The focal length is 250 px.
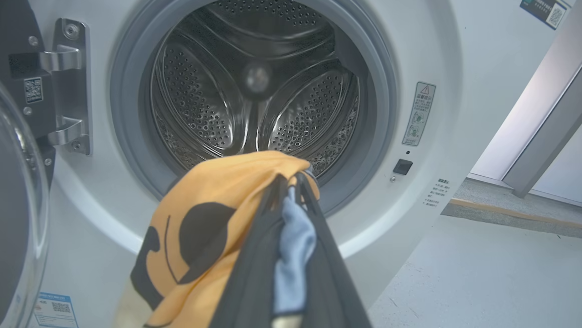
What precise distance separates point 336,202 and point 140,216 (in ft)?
0.910

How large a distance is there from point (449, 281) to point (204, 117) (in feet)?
3.420

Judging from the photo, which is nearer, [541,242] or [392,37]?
[392,37]

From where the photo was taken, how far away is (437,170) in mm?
347

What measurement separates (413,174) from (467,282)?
896 mm

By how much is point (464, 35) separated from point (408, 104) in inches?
3.61

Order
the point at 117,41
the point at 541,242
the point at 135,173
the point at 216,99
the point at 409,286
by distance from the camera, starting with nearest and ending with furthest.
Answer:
1. the point at 117,41
2. the point at 135,173
3. the point at 216,99
4. the point at 409,286
5. the point at 541,242

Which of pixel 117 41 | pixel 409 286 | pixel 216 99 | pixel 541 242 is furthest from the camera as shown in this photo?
pixel 541 242

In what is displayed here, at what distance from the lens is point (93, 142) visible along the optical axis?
11.17 inches

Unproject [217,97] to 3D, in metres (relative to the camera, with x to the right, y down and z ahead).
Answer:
(-0.192, -0.171, 0.636)

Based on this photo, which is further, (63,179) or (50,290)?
(50,290)

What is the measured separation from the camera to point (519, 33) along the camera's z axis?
0.261 metres

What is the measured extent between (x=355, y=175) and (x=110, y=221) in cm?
34.1

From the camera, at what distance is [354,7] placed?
0.239m

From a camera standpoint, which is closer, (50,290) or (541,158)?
(50,290)

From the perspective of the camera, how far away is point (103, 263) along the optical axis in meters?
0.358

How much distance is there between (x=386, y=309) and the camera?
2.450 feet

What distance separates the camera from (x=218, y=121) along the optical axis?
2.203ft

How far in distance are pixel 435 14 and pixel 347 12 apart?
0.096 meters

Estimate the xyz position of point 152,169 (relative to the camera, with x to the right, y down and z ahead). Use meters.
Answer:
(-0.174, 0.007, 0.312)

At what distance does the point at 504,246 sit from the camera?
4.148ft

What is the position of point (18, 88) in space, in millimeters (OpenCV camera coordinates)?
(-222, -61, 190)

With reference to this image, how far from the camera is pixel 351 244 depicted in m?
0.415
